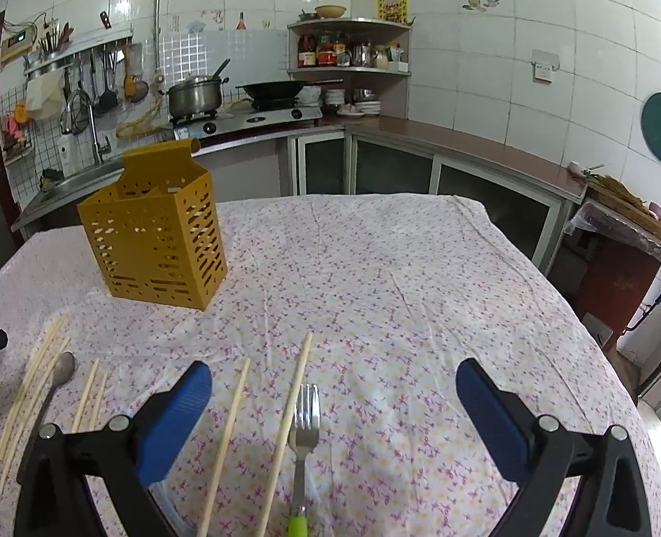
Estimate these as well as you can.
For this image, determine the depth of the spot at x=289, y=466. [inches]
~6.7 in.
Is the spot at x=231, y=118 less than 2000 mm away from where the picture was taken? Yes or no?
Yes.
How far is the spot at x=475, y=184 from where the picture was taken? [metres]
~0.992 m.
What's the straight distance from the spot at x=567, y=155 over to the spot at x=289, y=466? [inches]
~63.7 in.
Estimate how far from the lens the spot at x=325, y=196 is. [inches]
~21.5 in.
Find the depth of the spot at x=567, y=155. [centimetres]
~102.3 cm.
